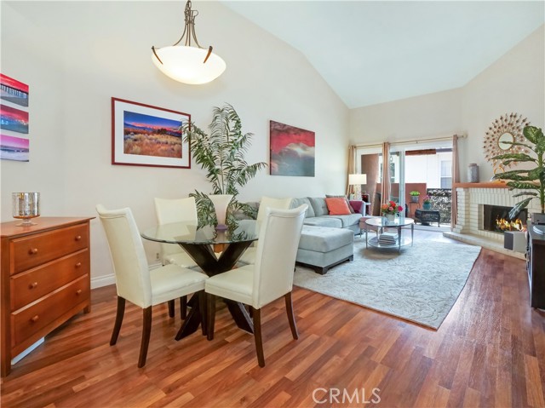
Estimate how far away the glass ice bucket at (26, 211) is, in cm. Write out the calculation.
Edge pixels: (26, 192), (26, 225)
True size ≈ 23.4 cm
Size in pixels = 225 − 192 = 33 px
Focal length ≈ 270 px
Distance = focal length × true size ÷ size in pixels = 270 × 23.4 ÷ 33 = 191.5 cm
